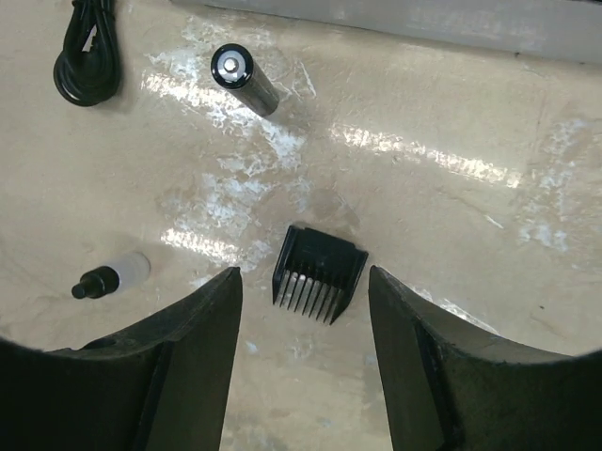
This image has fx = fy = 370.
If the gripper had to move its fingertip point to the black square comb guard, what x, y, z displacement in cm along the camera axes (x right, y down, z forward) would that be?

(0.9, 0.2, 6.4)

